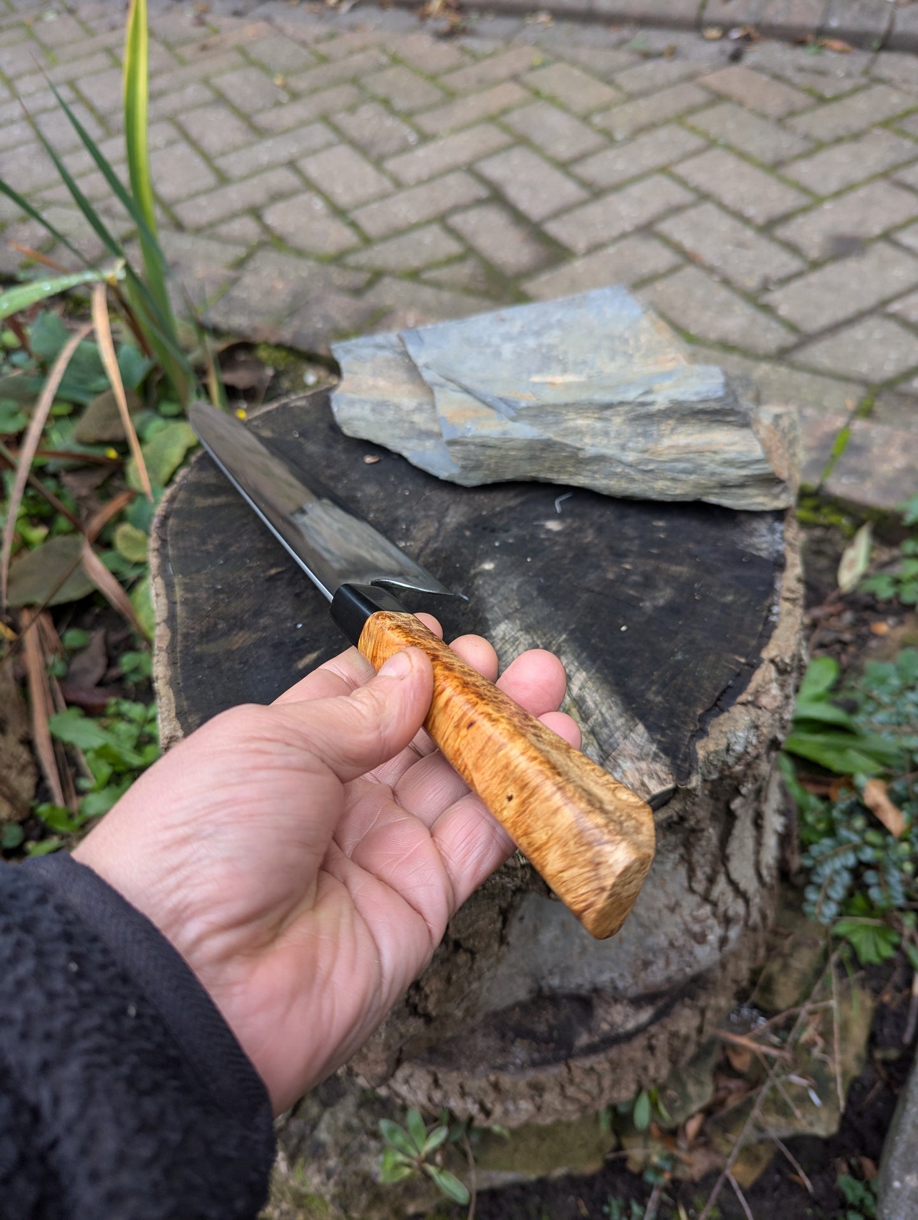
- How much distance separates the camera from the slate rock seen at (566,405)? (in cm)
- 58.5 cm.
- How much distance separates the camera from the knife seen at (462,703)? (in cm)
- 44.7 cm.
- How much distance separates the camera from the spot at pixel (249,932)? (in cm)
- 42.8 cm.
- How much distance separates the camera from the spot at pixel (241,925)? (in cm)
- 42.6 cm.
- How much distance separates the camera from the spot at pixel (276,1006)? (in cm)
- 42.5 cm.
